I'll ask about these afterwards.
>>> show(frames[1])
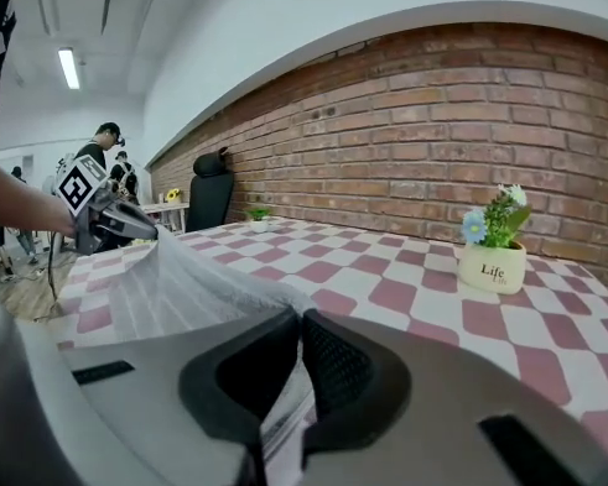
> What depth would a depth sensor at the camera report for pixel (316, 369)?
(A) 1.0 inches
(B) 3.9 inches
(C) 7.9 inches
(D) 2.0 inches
(B)
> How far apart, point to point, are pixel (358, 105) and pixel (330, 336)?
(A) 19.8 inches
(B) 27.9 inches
(B)
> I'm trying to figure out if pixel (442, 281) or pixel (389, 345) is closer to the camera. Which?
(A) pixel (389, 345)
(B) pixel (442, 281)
(A)
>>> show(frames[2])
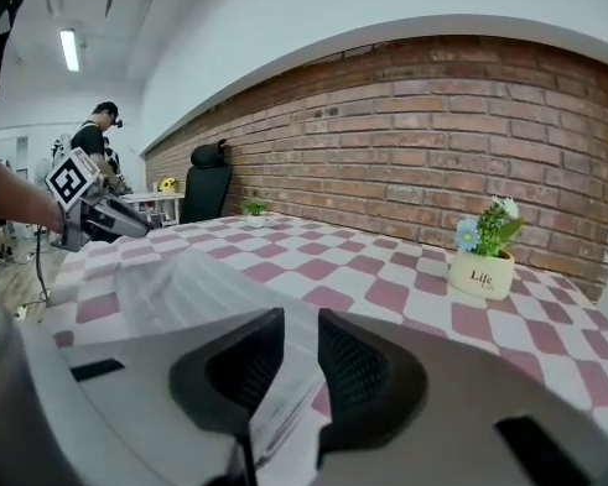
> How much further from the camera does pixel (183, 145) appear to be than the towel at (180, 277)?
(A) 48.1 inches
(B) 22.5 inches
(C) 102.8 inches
(A)
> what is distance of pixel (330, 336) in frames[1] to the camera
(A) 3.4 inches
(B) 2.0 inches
(A)
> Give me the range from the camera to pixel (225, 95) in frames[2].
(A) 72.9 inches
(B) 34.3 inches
(B)
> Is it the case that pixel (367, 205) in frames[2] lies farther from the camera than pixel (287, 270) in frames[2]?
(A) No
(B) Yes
(B)
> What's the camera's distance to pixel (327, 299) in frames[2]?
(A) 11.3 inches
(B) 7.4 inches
(A)
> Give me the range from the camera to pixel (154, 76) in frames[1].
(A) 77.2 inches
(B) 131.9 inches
(A)
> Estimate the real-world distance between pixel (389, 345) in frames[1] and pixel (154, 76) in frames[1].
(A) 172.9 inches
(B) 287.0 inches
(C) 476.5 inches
(A)
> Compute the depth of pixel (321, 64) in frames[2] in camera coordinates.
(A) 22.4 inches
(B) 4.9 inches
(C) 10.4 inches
(A)
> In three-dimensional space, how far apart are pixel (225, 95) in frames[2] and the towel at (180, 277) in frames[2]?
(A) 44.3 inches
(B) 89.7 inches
(A)
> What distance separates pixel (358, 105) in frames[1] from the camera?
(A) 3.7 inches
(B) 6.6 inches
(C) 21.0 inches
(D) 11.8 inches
(C)
